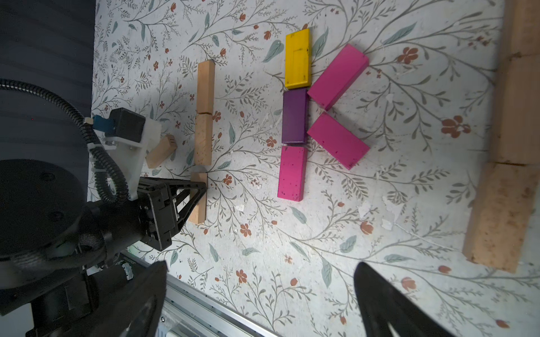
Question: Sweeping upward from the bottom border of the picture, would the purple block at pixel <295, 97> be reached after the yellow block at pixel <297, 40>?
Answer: no

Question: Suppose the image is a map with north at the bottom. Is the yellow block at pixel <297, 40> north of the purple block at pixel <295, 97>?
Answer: no

